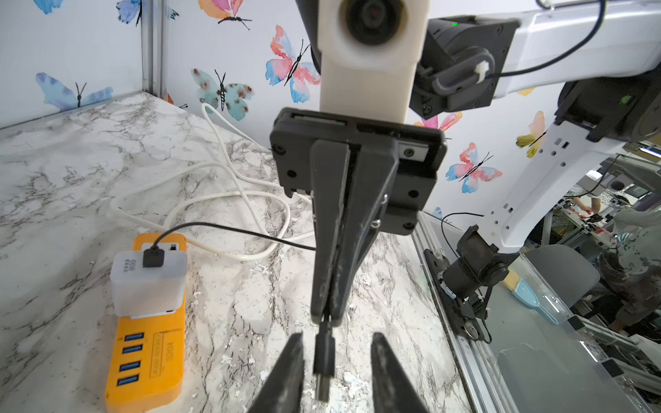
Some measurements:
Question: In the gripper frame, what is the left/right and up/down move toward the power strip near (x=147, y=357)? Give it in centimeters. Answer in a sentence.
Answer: The sideways and vertical offset from the gripper's axis to the power strip near (x=147, y=357) is 15.7cm left and 10.2cm down.

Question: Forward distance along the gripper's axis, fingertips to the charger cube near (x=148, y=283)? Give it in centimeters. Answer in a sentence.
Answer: Projected onto the approach axis, the distance from the fingertips to the charger cube near (x=148, y=283) comes to 8.2cm.

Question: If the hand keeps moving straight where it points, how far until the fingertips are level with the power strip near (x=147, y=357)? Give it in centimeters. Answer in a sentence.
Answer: Counting only the direction the gripper points, the power strip near (x=147, y=357) is ahead of the jaw tips by 5.9cm.

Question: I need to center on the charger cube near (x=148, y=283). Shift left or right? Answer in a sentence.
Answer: Relative to my fingers, the charger cube near (x=148, y=283) is on my left.

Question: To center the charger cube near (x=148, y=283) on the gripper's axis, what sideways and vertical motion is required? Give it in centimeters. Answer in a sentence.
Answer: The sideways and vertical offset from the gripper's axis to the charger cube near (x=148, y=283) is 15.1cm left and 4.7cm down.

